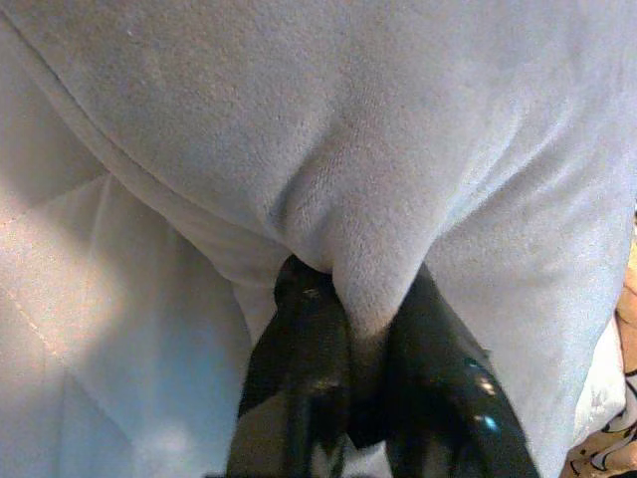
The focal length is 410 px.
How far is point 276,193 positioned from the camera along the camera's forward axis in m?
0.071

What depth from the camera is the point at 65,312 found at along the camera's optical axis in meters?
0.113

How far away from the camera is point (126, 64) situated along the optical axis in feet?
0.207

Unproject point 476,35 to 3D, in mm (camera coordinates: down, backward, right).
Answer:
(-41, -79, 30)

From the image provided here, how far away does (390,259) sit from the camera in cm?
6.5

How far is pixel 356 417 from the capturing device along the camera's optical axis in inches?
2.70

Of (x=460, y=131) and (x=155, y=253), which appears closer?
(x=460, y=131)

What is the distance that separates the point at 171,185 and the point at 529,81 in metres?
0.083

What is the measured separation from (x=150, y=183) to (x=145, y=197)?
0.42 inches

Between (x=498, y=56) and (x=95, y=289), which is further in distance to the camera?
(x=95, y=289)

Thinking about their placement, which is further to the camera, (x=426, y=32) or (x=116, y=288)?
(x=116, y=288)

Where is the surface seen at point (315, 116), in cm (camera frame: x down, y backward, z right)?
(-2.1, -6.7, -0.1)

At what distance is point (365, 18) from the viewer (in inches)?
2.70

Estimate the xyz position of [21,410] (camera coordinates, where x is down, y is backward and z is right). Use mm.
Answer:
(43, -104, -77)

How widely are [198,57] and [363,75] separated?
2.7cm

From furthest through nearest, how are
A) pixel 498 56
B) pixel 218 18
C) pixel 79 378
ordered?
pixel 79 378 → pixel 498 56 → pixel 218 18

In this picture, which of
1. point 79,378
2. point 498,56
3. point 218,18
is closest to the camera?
point 218,18

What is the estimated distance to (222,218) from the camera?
84 millimetres

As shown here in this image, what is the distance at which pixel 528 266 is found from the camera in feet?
0.393

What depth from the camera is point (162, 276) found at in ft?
0.427

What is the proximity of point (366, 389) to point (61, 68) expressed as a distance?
73mm

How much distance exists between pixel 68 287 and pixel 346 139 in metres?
0.094
